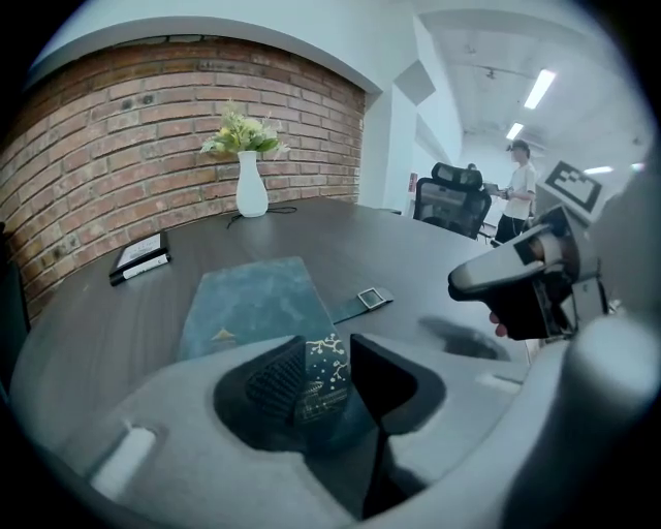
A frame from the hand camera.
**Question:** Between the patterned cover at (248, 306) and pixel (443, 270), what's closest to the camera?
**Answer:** the patterned cover at (248, 306)

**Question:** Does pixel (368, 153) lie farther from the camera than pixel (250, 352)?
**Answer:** yep

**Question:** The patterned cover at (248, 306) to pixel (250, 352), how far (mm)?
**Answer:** about 80 mm

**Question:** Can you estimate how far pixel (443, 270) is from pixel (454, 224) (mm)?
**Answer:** about 966 mm

